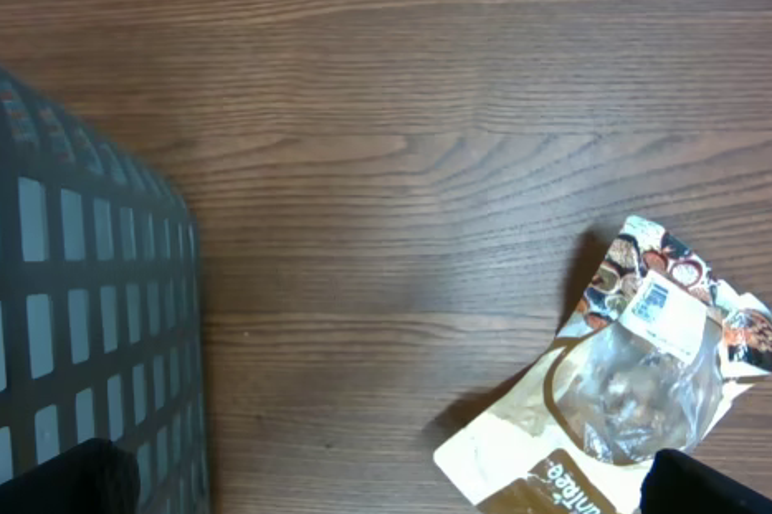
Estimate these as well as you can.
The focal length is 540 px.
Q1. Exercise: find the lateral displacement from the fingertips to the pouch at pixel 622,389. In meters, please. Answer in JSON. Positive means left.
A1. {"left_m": -0.153}

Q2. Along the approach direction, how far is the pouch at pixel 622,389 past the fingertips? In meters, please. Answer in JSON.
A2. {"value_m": 0.207}

